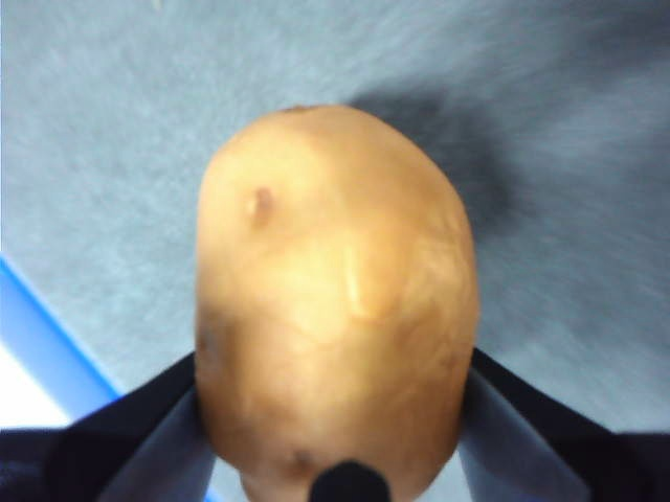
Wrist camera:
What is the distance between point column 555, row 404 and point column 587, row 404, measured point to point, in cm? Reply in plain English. The distance is about 7.8 centimeters.
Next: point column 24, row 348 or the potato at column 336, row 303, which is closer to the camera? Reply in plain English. The potato at column 336, row 303 is the nearer one.
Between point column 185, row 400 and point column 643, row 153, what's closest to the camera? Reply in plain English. Point column 185, row 400.
